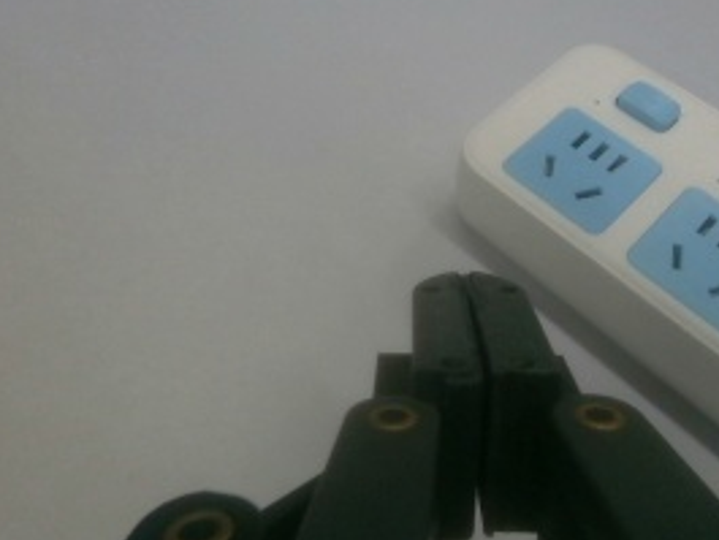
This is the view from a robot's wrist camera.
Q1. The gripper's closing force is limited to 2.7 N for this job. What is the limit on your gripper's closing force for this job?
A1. The closing force is limited to 2.7 N.

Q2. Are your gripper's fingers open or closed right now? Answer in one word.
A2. Closed

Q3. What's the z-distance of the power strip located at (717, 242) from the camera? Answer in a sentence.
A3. In camera coordinates, the power strip located at (717, 242) has a depth of 14.8 centimetres.

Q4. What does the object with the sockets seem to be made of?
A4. It seems to be made of plastic.

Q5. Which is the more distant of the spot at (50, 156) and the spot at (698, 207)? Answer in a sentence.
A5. In terms of distance to the camera, between the spot at (50, 156) and the spot at (698, 207) the larger belongs to the spot at (50, 156).

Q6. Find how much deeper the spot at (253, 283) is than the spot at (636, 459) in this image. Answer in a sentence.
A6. The spot at (253, 283) is farther from the camera than the spot at (636, 459) by 12.5 centimetres.

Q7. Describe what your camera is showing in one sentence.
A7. A dark gripper with its fingers together is above a plain pale grey surface, with a white power strip with light blue socket panels and a light blue switch partly in view on the right.

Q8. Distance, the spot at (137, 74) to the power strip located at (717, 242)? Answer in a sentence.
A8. The power strip located at (717, 242) lies at a distance from the spot at (137, 74) of about 20.7 centimetres.

